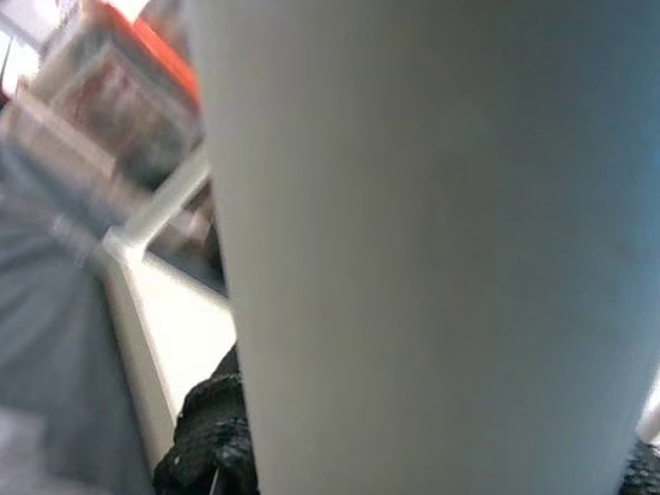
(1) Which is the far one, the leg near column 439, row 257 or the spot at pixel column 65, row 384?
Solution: spot at pixel column 65, row 384
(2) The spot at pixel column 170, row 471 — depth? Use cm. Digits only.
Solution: 6.4
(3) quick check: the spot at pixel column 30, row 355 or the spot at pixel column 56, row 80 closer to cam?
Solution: spot at pixel column 30, row 355
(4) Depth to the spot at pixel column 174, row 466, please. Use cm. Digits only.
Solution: 6.4
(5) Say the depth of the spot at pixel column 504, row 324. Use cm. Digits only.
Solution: 5.1
